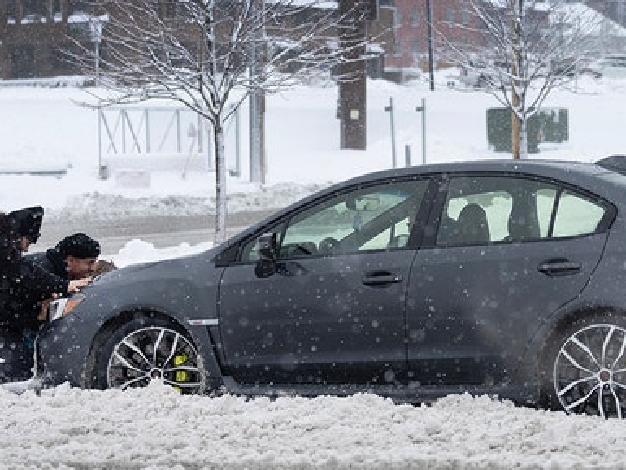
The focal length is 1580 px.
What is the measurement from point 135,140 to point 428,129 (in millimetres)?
12954

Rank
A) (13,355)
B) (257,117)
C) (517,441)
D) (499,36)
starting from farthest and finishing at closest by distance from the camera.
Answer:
1. (257,117)
2. (499,36)
3. (13,355)
4. (517,441)

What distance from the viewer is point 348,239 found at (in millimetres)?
8756

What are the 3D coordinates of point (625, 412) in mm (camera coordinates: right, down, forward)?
(1547, 878, 7824)

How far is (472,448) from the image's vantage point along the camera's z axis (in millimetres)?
7332

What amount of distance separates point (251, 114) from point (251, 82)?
8.11 metres

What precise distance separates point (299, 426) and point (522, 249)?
1.47 meters

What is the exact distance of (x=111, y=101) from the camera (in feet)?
68.6

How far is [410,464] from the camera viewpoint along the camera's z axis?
7.13 metres

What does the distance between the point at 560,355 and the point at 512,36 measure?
16411mm

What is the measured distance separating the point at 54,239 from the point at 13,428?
1563cm

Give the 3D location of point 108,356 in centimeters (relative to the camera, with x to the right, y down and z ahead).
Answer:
(-117, 69, 904)

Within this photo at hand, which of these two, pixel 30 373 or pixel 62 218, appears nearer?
pixel 30 373

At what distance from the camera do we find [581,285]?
312 inches

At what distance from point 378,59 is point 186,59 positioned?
48.9 metres

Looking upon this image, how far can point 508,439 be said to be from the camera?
7478 mm

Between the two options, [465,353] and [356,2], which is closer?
[465,353]

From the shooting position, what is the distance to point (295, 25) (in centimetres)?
2546

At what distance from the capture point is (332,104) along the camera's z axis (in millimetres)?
51374

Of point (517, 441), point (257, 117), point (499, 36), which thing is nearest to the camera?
point (517, 441)

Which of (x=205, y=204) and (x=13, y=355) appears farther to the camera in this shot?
(x=205, y=204)

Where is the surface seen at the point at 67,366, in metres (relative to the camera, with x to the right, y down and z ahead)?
(-1.42, 0.76, 9.19)

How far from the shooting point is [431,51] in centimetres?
3837
